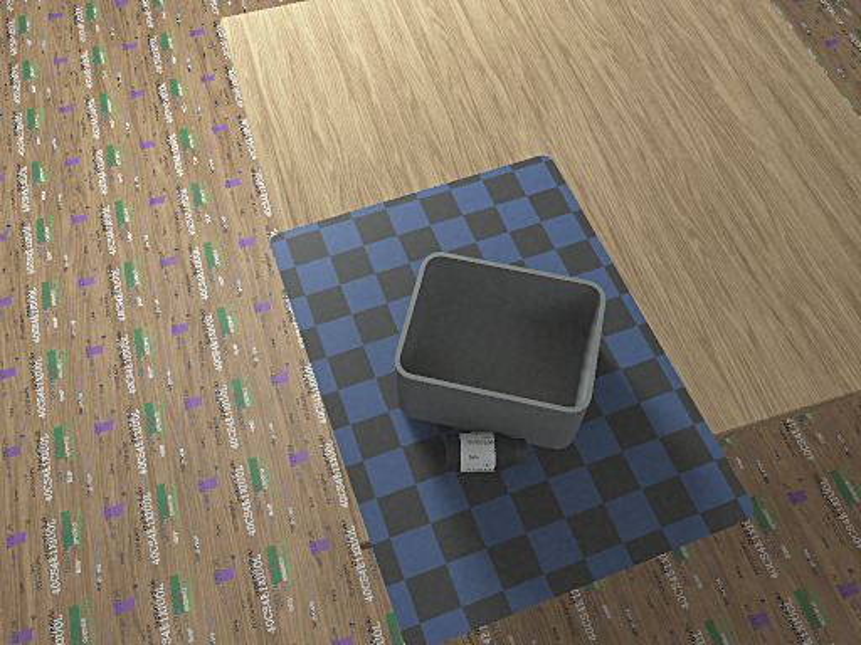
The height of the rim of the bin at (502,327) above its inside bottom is 104 mm.
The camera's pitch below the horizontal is 61 deg.
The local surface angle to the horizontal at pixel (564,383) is 0 deg.
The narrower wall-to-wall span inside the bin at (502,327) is 155 mm.
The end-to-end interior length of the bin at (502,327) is 203 mm.
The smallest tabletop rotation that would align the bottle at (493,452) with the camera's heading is 89 deg.
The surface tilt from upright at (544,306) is 0 deg.
